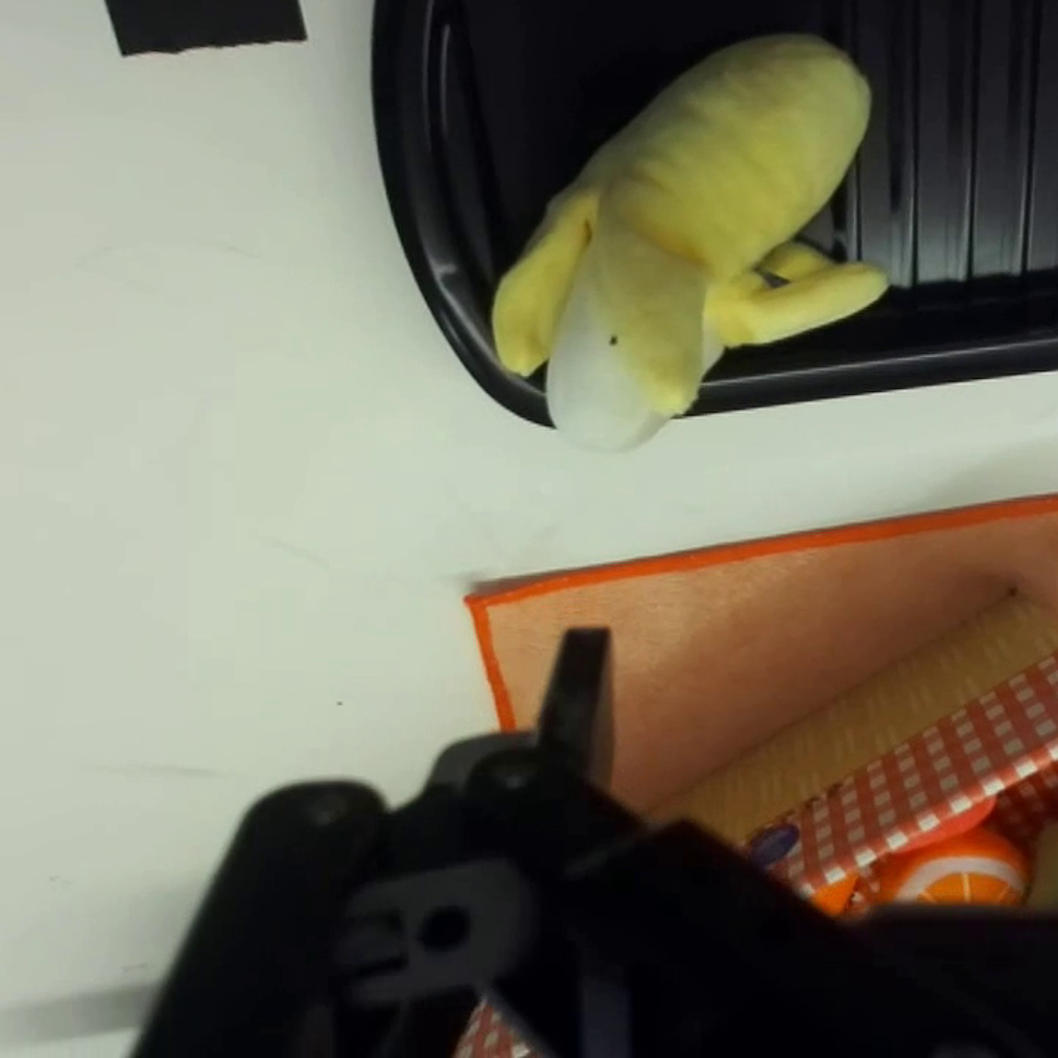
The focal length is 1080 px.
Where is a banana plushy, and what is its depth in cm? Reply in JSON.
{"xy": [726, 168], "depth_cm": 26.3}
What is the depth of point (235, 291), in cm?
32.5
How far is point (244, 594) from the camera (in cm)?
37.2
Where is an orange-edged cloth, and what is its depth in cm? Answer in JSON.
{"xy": [769, 647], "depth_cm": 39.6}
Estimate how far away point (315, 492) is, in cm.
35.7
